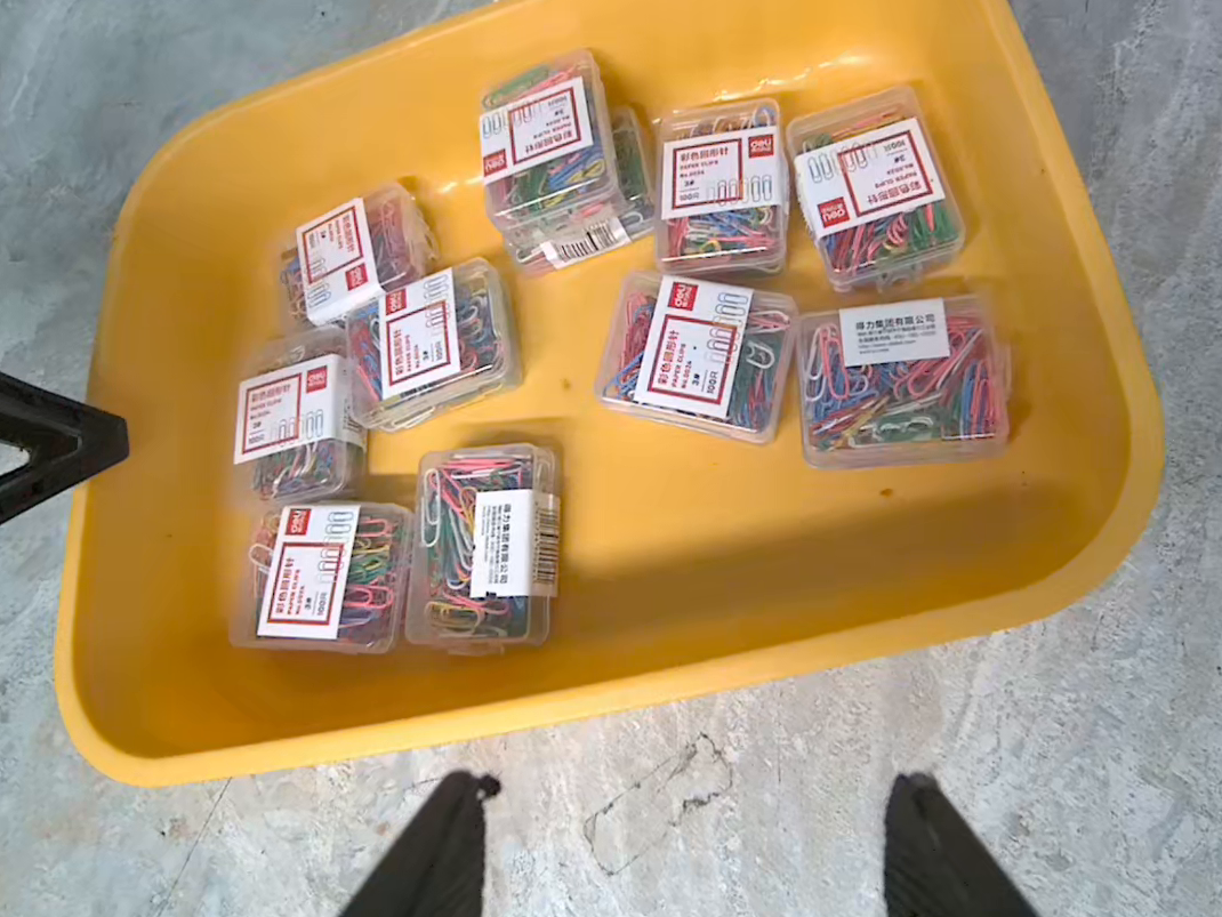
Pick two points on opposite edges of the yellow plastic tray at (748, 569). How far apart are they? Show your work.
True size ≈ 36.0 cm
Edges: (71, 533), (1088, 204)
Size in pixels = √((1088 - 71)² + (533 - 204)²) = 1069 px
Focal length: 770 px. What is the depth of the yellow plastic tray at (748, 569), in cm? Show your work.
Depth = focal length × true size / size in pixels = 770 × 36.0 / 1069 = 25.9 cm
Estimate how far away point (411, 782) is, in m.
0.29
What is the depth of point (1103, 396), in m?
0.22
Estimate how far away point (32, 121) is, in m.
0.47
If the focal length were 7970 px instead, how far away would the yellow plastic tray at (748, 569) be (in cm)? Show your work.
Depth = focal length × true size / size in pixels = 7970 × 36.0 / 1069 = 268.4 cm
